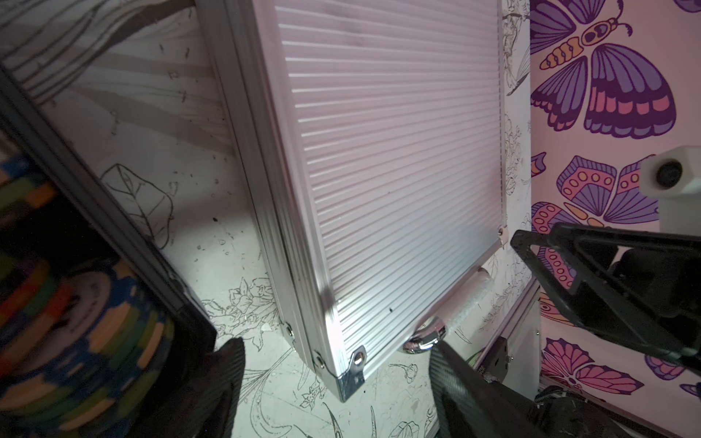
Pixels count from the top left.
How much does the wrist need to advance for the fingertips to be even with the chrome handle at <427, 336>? approx. 3.9 cm
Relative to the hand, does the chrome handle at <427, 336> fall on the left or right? right
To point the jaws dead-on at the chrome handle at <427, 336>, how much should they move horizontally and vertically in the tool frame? right: 5.3 cm, down: 4.1 cm
